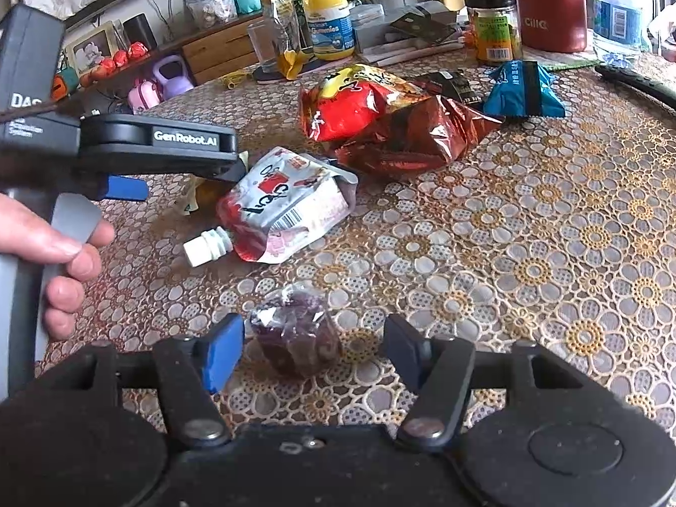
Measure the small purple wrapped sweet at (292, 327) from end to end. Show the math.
Actual span: about 4.1 cm
Edge pixels: (275, 292), (316, 375)
Span in pixels = sqrt((316 - 275)^2 + (375 - 292)^2) = 93 px
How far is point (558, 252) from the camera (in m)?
0.17
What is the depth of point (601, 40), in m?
0.30
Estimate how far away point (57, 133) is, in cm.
12.2
